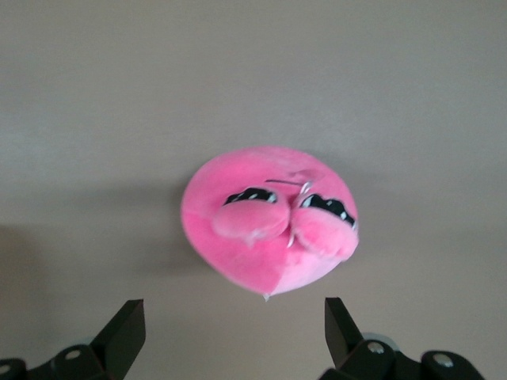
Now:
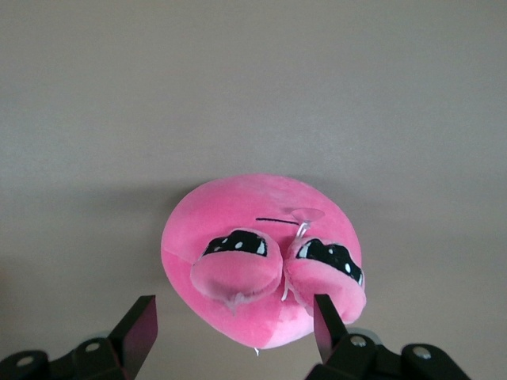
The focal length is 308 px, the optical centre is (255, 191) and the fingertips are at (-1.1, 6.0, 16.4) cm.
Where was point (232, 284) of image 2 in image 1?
[249, 223]
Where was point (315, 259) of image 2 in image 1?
[316, 207]
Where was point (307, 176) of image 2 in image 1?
[310, 150]
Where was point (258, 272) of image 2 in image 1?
[270, 214]
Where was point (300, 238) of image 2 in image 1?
[303, 194]
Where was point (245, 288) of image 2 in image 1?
[259, 226]
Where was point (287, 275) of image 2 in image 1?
[293, 221]
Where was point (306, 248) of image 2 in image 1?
[309, 201]
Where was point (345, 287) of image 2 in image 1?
[341, 228]
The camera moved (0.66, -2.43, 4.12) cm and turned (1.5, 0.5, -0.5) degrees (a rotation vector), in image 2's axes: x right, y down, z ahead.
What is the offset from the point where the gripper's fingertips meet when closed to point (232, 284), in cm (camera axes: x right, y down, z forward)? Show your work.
Same point in image 1: (249, 223)
Lens distortion: small
Without the rotation = (249, 223) rotated by (-1.5, -0.5, 0.5) degrees = (246, 231)
Parallax in y = 231 - 284 = -53 px
Pixels from centre = 231 - 191 = 40 px
Depth = (focal length * move down - pixels from centre * move ahead) / parallax = (308 * (-2.43) - 40 * 4.12) / (-53) = (-748.44 - 164.8) / (-53) = -913.24 / (-53) = 17.2 cm
Right of the camera = (x - centre x) * depth / focal length = (232 - 255) * 17.2 / 308 = -1.3 cm
Down from the camera = (y - centre y) * depth / focal length = (284 - 191) * 17.2 / 308 = 5.2 cm
Offset = (right, down, depth) - fingertips = (-1.3, 5.2, 17.2) - (-1.1, 6.0, 16.4) = (-0.2, -0.8, 0.8) cm
Between the fingers? maybe
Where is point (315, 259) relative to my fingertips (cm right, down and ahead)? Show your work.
Same point in image 1: (316, 207)
Lens distortion: small
Without the rotation = (316, 207) rotated by (-1.5, -0.5, 0.5) degrees = (313, 216)
Parallax in y = 216 - 259 = -43 px
Pixels from centre = 216 - 191 = 25 px
Depth = (focal length * move down - pixels from centre * move ahead) / parallax = (308 * (-2.43) - 25 * 4.12) / (-43) = (-748.44 - 103) / (-43) = -851.44 / (-43) = 19.8 cm
Right of the camera = (x - centre x) * depth / focal length = (315 - 255) * 19.8 / 308 = 3.9 cm
Down from the camera = (y - centre y) * depth / focal length = (259 - 191) * 19.8 / 308 = 4.4 cm
Offset = (right, down, depth) - fingertips = (3.9, 4.4, 19.8) - (-1.1, 6.0, 16.4) = (5.0, -1.6, 3.4) cm
Between the fingers? no
